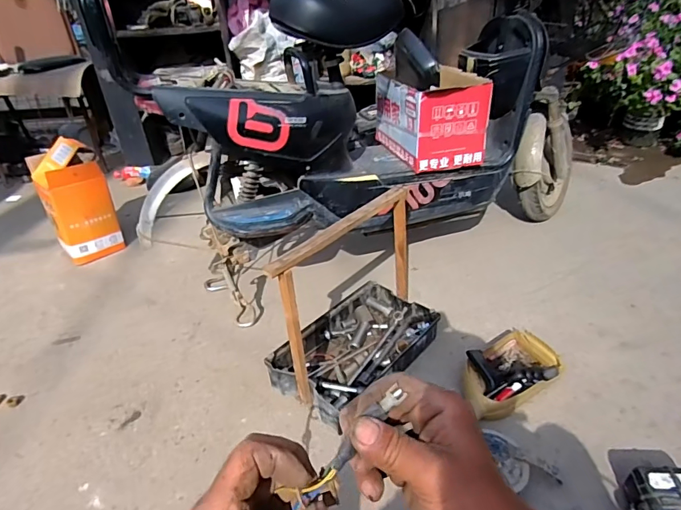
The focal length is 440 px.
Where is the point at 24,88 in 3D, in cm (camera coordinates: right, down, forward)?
(-122.0, -64.3, 171.2)

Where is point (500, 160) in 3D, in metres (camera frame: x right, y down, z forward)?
(0.433, -0.255, 1.180)

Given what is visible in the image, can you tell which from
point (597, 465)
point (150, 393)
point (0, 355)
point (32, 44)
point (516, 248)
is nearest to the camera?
point (597, 465)

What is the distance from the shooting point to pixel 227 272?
1.07 m

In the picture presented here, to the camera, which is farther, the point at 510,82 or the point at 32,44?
the point at 32,44

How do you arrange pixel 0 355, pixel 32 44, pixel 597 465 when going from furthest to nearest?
pixel 32 44
pixel 0 355
pixel 597 465

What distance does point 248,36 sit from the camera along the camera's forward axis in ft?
5.50

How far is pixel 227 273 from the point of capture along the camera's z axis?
1069 mm

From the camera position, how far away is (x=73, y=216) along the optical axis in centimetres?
134.4

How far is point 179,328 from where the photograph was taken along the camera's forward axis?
1168 mm

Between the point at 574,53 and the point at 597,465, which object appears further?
the point at 574,53

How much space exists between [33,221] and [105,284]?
2.186ft

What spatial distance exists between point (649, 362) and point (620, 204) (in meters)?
0.78

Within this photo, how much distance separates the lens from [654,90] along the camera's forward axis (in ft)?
4.75

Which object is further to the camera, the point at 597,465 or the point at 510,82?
the point at 510,82

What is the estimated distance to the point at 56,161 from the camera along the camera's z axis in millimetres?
1315

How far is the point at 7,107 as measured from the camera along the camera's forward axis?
2138 millimetres

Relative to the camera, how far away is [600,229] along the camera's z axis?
146.7 cm

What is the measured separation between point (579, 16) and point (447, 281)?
75.0 cm

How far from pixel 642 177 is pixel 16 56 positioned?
267.5cm

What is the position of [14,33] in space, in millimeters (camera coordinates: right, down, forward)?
(-1423, -967, 1939)

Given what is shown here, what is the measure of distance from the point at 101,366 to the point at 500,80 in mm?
1203

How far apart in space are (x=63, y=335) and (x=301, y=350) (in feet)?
2.35
